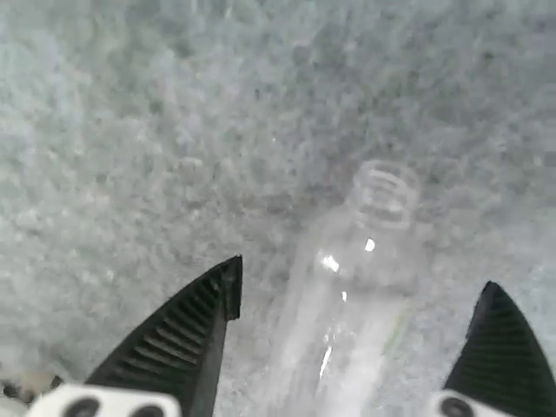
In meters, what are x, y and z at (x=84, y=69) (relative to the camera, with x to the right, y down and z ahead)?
(-0.066, -0.045, 0.128)

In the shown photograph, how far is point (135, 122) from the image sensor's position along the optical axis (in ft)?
0.440

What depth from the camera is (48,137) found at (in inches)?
5.57

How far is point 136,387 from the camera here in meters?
0.076

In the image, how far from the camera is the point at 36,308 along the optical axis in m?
0.185

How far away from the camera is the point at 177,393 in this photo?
7.7 cm

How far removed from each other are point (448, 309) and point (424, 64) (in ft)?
0.319

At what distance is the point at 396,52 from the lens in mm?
115

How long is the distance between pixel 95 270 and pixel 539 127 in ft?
0.573

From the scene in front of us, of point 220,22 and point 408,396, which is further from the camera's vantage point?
point 408,396

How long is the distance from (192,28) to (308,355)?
14.3cm

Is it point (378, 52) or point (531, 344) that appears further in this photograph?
point (378, 52)

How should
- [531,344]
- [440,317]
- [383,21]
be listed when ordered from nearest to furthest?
[531,344] < [383,21] < [440,317]

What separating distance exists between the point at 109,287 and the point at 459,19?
166mm

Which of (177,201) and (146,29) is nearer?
(146,29)

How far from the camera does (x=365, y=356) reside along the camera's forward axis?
0.585 feet

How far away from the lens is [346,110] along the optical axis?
0.408 ft

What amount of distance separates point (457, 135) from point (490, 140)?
0.010 metres

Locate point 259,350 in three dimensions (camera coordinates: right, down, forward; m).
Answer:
(-0.013, 0.066, 0.184)

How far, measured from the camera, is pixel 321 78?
0.395ft

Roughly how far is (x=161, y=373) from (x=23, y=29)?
11.7 centimetres

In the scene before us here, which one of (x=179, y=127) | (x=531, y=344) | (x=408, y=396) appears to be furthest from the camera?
(x=408, y=396)

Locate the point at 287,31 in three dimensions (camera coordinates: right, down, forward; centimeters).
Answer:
(0.0, -5.2, 11.5)
